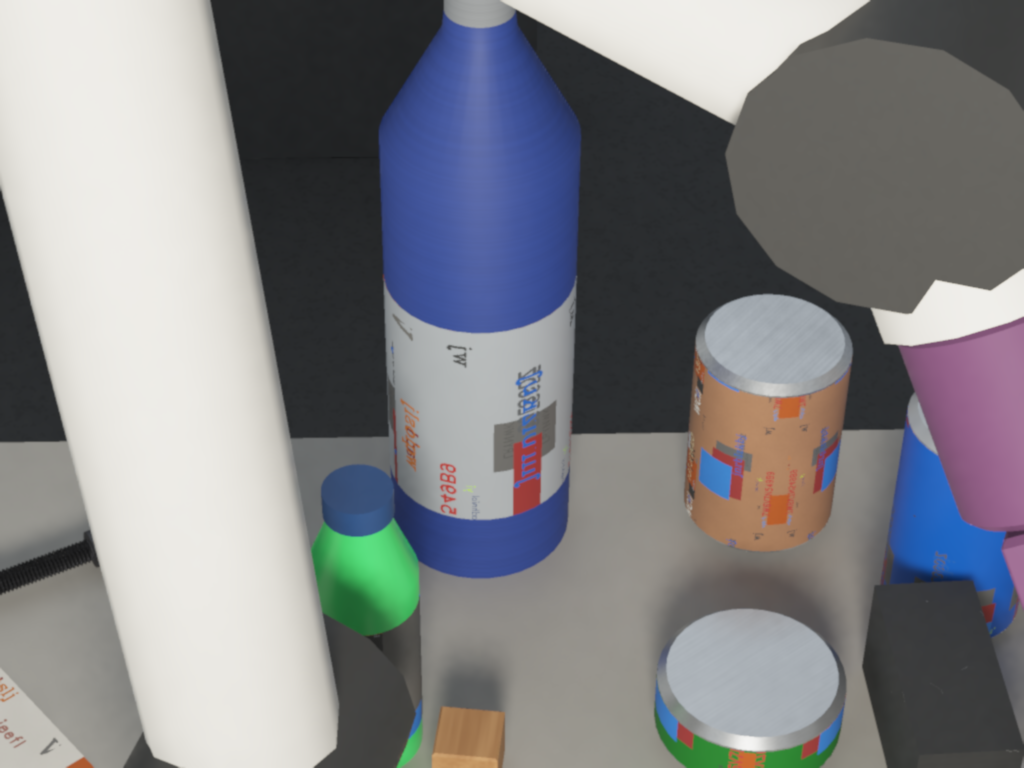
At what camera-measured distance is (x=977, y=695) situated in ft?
3.35

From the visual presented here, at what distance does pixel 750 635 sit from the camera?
1.07m

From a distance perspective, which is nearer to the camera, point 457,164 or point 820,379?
point 457,164

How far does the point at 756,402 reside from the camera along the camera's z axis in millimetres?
1097

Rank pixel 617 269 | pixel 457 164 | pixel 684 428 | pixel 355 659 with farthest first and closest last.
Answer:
pixel 617 269 > pixel 684 428 > pixel 457 164 > pixel 355 659

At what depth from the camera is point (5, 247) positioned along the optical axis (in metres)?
2.59

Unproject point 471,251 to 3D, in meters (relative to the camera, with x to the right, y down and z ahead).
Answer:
(-0.017, -0.057, 1.018)

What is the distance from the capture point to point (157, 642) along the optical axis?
2.695 feet

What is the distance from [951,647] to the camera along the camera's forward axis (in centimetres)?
104.4

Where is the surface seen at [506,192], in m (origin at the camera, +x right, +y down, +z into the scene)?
(-0.002, -0.081, 0.999)

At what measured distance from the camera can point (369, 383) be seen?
2.42 meters

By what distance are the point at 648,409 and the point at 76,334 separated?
1.69 metres

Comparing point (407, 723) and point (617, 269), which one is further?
point (617, 269)

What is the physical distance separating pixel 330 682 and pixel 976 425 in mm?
283

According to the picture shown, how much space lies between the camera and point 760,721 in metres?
1.04

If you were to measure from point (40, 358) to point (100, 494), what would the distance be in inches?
67.03

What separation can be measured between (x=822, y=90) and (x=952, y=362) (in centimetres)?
9.9
